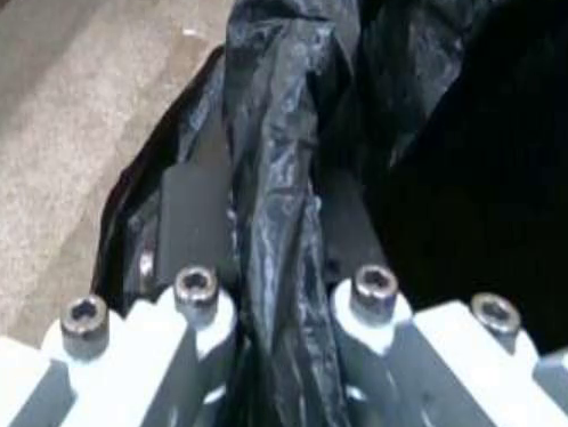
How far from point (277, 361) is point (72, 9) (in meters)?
0.928

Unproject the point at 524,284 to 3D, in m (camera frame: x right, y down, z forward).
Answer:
(0.097, 0.021, 0.249)

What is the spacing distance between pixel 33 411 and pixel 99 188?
2.037 feet

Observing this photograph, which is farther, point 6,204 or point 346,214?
point 6,204

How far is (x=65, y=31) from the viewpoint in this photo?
854 millimetres

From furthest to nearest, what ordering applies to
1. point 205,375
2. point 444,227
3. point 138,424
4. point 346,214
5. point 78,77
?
point 78,77, point 444,227, point 346,214, point 205,375, point 138,424

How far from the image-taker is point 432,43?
186mm

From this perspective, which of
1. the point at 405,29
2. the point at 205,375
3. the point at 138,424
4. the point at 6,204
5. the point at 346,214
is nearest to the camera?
the point at 138,424

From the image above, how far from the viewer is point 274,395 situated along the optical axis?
8.7 cm

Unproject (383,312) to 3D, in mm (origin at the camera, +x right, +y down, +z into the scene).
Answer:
(15, 11, 92)

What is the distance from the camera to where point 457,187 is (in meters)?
0.228

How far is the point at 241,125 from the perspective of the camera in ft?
0.374

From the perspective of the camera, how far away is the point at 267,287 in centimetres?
9.1

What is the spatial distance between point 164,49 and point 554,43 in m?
0.721

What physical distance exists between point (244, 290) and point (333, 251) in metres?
0.018

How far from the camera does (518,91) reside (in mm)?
213

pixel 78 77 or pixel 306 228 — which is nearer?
pixel 306 228

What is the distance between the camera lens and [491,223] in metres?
0.239

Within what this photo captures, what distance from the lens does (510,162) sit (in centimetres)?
22.8

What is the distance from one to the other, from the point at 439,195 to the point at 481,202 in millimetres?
21

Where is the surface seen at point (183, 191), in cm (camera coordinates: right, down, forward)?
(-2.0, -0.3, 11.1)

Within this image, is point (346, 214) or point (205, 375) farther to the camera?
point (346, 214)
